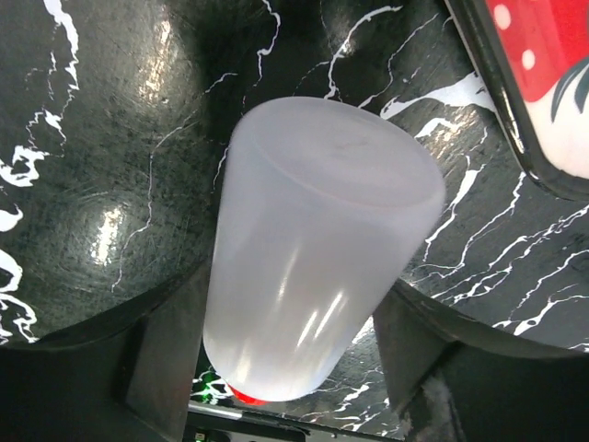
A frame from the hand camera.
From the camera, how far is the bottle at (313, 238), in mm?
80 mm
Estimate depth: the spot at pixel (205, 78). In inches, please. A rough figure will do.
4 in
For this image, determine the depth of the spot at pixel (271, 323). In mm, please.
100 mm
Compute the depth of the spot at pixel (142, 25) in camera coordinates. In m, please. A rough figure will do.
0.10 m
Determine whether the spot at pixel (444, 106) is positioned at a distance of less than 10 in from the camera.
yes
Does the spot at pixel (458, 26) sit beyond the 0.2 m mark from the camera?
no
